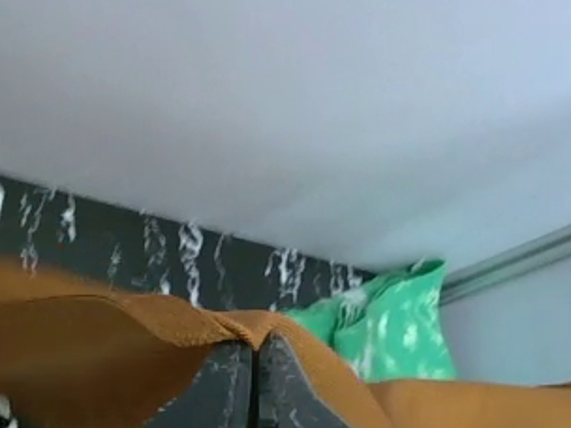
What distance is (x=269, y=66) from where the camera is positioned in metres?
0.51

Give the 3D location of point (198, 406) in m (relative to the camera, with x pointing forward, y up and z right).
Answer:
(0.100, -0.027, -0.012)

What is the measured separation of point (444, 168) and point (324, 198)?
0.384 ft

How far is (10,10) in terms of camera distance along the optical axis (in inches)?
16.66

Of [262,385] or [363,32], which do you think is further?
[363,32]

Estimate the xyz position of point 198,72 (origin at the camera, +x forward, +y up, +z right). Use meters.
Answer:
(0.505, 0.096, -0.060)

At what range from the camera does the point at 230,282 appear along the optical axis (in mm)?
722

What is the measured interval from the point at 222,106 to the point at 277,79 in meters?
0.05

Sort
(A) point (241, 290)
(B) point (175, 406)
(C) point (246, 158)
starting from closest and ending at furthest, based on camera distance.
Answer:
(B) point (175, 406)
(C) point (246, 158)
(A) point (241, 290)

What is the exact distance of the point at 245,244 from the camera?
761 millimetres

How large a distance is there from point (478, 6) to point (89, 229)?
35.4 cm

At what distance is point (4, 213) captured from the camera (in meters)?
0.57

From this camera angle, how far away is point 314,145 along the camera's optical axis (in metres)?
0.62

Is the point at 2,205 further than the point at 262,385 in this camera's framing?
Yes

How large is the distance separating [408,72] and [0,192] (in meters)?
0.33

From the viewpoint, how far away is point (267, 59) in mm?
503

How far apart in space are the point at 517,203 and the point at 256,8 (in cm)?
45.0

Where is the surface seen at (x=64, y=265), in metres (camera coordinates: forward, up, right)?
(0.587, -0.042, -0.179)

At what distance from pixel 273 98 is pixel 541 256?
49.7cm

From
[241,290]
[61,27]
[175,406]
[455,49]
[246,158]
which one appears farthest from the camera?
[241,290]

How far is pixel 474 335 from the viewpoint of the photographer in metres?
0.96

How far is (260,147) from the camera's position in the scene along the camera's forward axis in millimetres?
608

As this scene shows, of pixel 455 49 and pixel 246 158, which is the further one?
pixel 246 158
